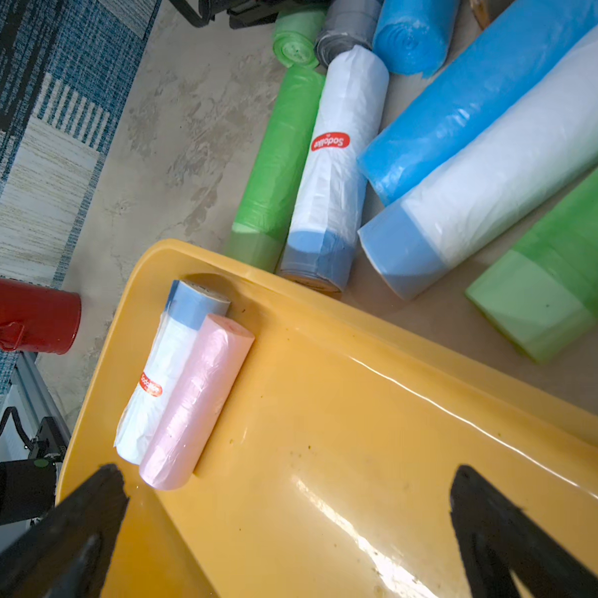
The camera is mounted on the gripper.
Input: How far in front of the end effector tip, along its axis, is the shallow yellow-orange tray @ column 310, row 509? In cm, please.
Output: About 7.5 cm, forward only.
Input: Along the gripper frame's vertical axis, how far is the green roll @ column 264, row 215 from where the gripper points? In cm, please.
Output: Move 2.5 cm up.
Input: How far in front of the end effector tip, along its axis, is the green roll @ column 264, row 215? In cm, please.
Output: About 19.4 cm, forward only.
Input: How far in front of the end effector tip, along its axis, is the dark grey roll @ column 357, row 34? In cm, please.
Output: About 22.3 cm, forward only.
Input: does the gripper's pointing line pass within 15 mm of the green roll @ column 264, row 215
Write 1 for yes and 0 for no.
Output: 0
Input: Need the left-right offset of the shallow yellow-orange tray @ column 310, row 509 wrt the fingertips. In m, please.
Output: That's 0.015 m right.
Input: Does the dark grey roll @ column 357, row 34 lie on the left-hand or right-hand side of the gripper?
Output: Confirmed: right.
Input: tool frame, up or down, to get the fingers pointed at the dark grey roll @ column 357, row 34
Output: Shift up.
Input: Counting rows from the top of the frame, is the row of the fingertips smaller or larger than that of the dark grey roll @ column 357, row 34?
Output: The row number is larger for the fingertips.
